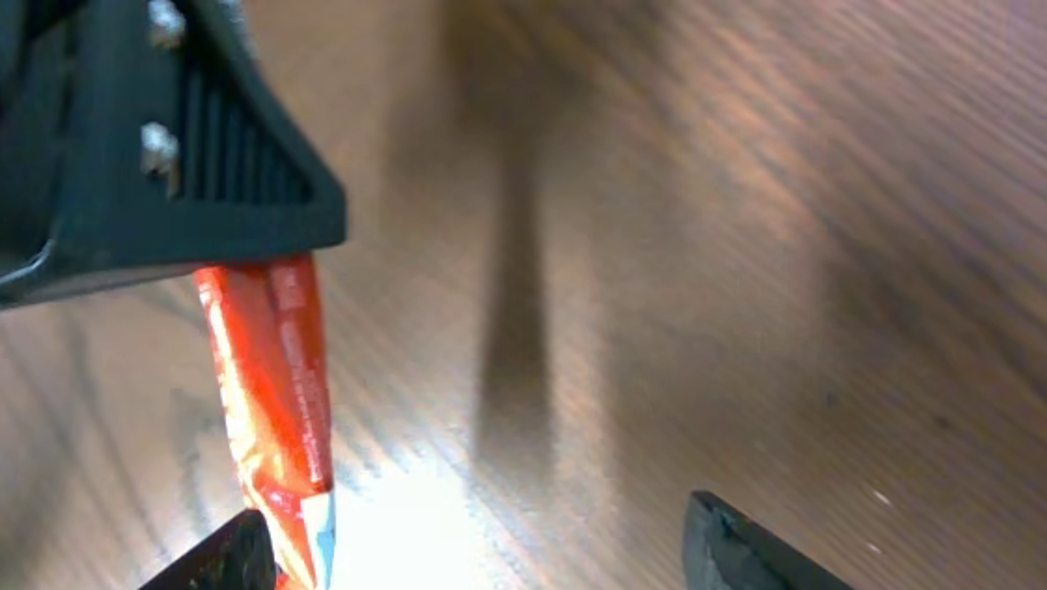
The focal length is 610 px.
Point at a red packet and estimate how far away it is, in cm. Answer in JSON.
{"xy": [258, 297], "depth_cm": 12.4}
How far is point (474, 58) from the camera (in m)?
0.27
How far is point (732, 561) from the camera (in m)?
0.08
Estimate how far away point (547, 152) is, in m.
0.26
